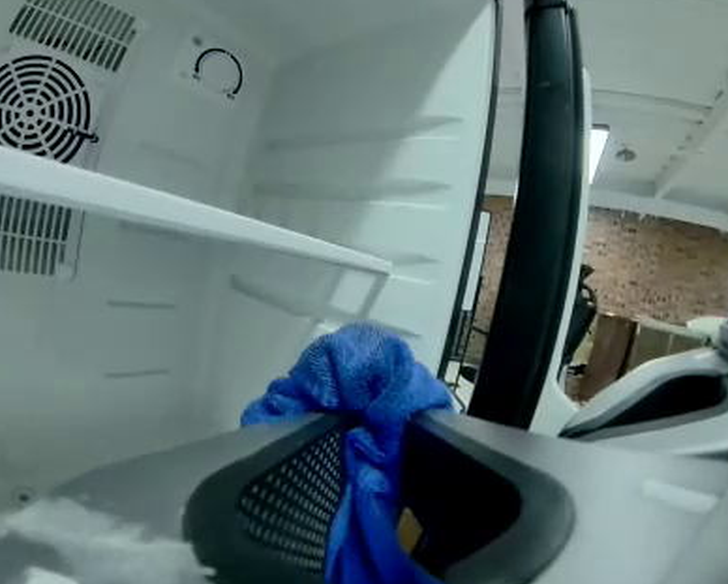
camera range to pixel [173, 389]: 23.0 cm
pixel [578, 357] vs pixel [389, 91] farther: pixel [578, 357]
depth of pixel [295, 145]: 20.1 cm
